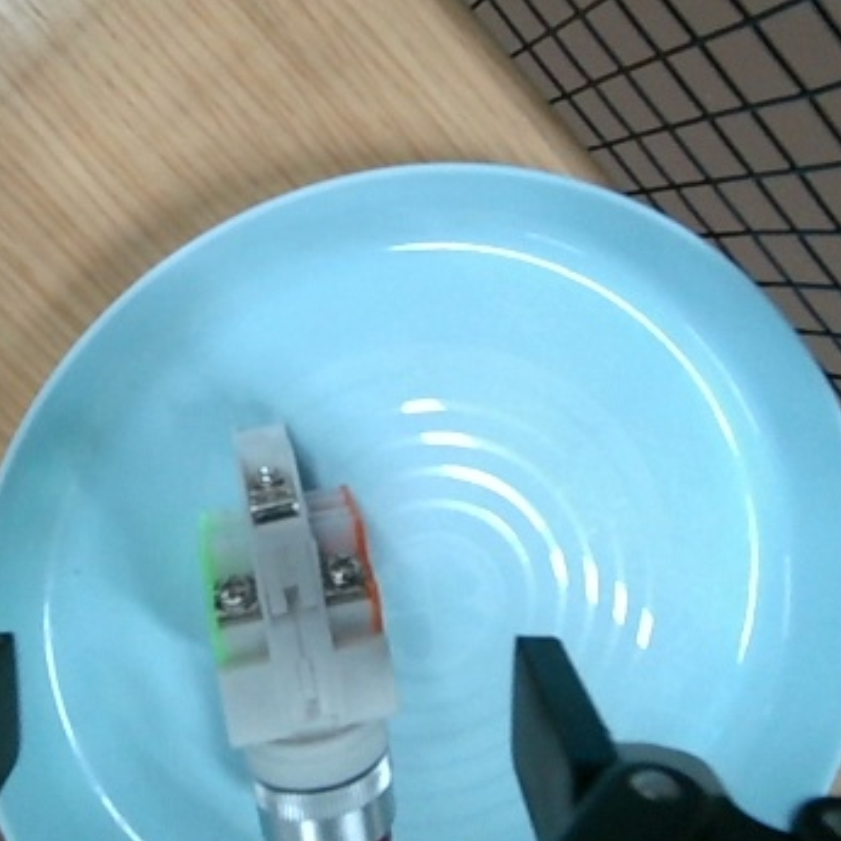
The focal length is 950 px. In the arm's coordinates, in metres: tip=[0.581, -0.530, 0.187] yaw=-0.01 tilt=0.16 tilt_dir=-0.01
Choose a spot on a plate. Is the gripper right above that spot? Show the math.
Plate: at (584, 433)
Spot straight below the gripper: (264, 697)
Offset right in the picture ~ 0.073 m
Offset up in the picture ~ 0.038 m
Picture right, in the arm's axes = (cos(yaw), sin(yaw)) = (cos(-0.01), sin(-0.01)) = (1.000, -0.010)
Picture up, in the arm's axes = (-sin(yaw), cos(yaw)) = (0.010, 1.000)
Move = offset right * picture right + offset up * picture up = 0.073 * (1.000, -0.010) + 0.038 * (0.010, 1.000) = (0.073, 0.037) m
New position = tip + move = (0.581, -0.530) + (0.073, 0.037) = (0.654, -0.493) m
Distance to move = sqrt(0.073**2 + 0.037**2) = 0.082 m
Lined up (within 0.02 m)? 0.082 >= 0.02, so no
